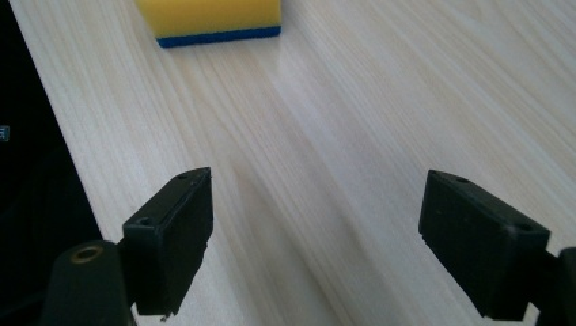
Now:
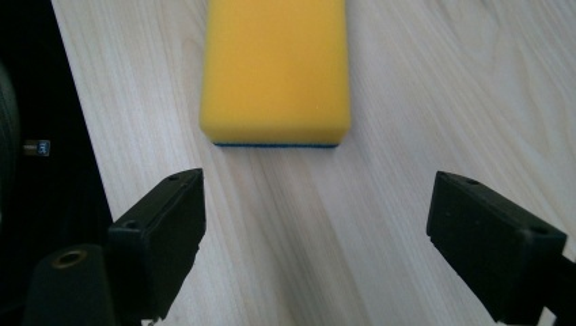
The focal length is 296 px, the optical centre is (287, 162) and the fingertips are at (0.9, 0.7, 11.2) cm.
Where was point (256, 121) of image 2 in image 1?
out of view
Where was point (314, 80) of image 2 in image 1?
out of view
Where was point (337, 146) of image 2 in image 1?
[280, 31]
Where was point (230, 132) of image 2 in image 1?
[168, 11]
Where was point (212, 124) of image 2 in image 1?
[148, 1]
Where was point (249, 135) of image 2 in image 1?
[188, 15]
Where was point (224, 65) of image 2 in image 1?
out of view
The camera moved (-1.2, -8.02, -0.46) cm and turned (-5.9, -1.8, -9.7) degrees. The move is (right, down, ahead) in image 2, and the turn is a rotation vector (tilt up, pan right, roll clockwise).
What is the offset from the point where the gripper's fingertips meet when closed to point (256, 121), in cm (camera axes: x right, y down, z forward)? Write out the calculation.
Same point in image 1: out of view, so can't triangulate
Estimated depth ≈ 13.4 cm
Right of the camera = (x - centre x) * depth / focal length = (256 - 287) * 13.4 / 296 = -1.4 cm
Down from the camera = (y - centre y) * depth / focal length = (121 - 162) * 13.4 / 296 = -1.9 cm
Offset = (right, down, depth) - fingertips = (-1.4, -1.9, 13.4) - (0.9, 0.7, 11.2) = (-2.3, -2.6, 2.2) cm
Between the fingers? no
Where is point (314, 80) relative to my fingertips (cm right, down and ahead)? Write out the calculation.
Same point in image 1: out of view, so can't triangulate
Estimated depth ≈ 13.9 cm
Right of the camera = (x - centre x) * depth / focal length = (314 - 287) * 13.9 / 296 = 1.3 cm
Down from the camera = (y - centre y) * depth / focal length = (80 - 162) * 13.9 / 296 = -3.9 cm
Offset = (right, down, depth) - fingertips = (1.3, -3.9, 13.9) - (0.9, 0.7, 11.2) = (0.4, -4.6, 2.7) cm
Between the fingers? no
